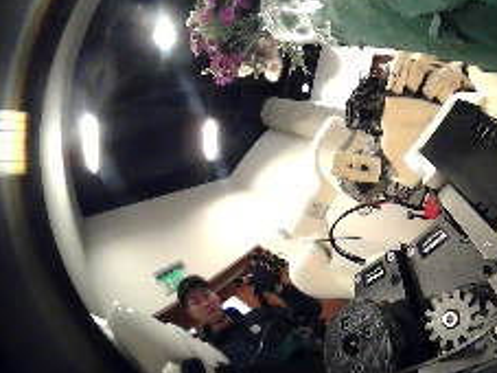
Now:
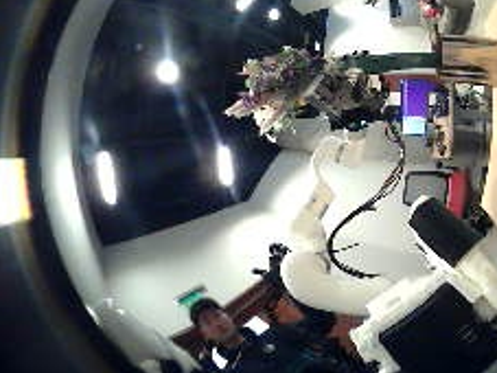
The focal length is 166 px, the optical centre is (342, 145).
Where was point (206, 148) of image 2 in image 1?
[192, 119]
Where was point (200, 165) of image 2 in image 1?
[184, 137]
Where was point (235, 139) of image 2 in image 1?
[222, 113]
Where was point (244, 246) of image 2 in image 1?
[223, 224]
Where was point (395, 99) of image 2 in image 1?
hidden
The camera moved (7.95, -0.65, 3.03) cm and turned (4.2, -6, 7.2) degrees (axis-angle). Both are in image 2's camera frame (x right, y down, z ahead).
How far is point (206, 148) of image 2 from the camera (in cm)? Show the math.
Same point in image 1: (192, 119)
Lens distortion: too large to triangulate
Depth by eye ≈ 243.0 cm
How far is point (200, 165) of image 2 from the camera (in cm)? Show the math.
Same point in image 1: (184, 137)
Lens distortion: too large to triangulate
Depth by eye ≈ 234.3 cm
